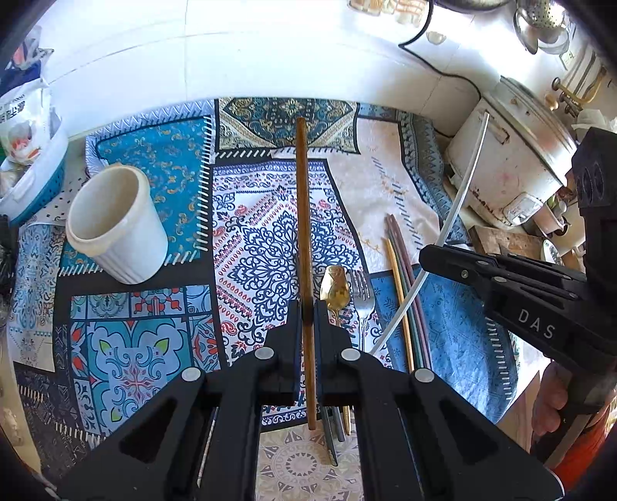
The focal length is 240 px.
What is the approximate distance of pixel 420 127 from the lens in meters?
0.40

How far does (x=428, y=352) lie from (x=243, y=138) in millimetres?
405

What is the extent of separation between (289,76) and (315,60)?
4.9 centimetres

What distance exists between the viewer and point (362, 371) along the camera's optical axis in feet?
0.23

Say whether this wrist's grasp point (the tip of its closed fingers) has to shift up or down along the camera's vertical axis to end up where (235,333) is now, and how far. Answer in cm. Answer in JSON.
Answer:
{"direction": "down", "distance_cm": 4.7}

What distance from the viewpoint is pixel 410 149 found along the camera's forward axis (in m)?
0.40

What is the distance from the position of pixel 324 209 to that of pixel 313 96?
207 mm

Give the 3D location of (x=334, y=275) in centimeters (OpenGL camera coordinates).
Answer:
(2.7, -2.8, -24.6)

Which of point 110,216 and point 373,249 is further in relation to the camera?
point 373,249

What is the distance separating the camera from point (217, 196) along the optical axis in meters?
0.28

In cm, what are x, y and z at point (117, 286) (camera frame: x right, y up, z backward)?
(-21.0, -4.2, -19.4)

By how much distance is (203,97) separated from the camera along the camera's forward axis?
0.29 m

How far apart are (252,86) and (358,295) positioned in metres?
0.34

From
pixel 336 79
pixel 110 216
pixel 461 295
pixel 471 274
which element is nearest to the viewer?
pixel 471 274

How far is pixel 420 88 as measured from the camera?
1.112ft

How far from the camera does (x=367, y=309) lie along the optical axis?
25.1cm

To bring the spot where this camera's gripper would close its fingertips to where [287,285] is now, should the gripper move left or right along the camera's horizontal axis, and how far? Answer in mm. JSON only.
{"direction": "left", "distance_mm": 22}

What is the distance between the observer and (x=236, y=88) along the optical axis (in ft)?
0.97

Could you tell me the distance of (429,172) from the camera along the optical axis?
16.19 inches

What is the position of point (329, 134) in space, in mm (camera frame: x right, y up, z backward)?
(36, 202, -385)

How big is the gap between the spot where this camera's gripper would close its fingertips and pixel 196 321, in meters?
0.14

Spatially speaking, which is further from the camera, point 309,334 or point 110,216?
point 110,216

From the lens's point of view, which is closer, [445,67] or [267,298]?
[267,298]

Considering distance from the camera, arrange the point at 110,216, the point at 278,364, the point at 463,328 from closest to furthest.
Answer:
1. the point at 278,364
2. the point at 110,216
3. the point at 463,328

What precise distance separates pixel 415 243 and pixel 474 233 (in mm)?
153

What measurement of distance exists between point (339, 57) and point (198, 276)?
369 mm

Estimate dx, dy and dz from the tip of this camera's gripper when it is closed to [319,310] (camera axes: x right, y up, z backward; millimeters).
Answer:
(5, 6, 22)
